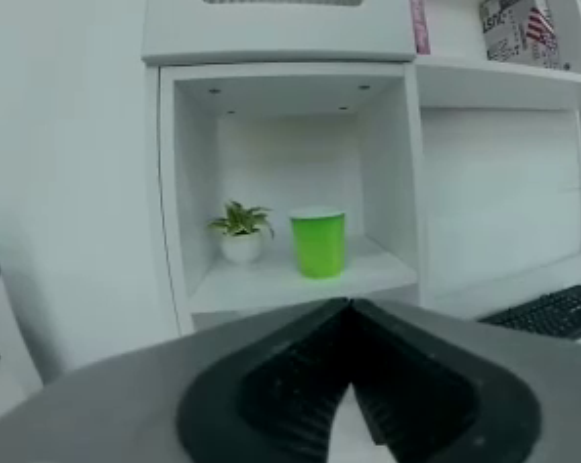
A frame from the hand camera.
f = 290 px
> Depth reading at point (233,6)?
241 millimetres
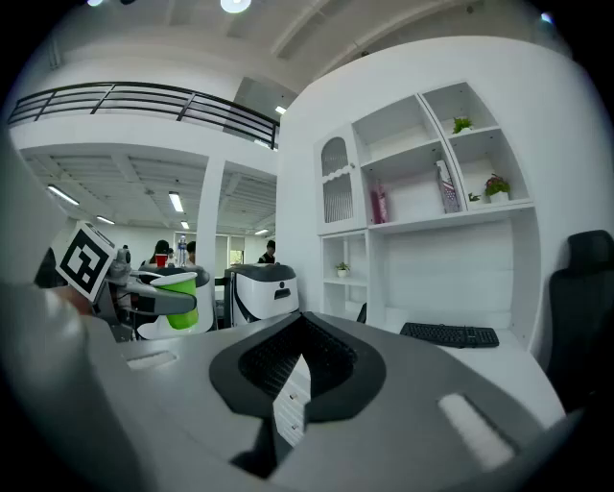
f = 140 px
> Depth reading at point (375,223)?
663 millimetres
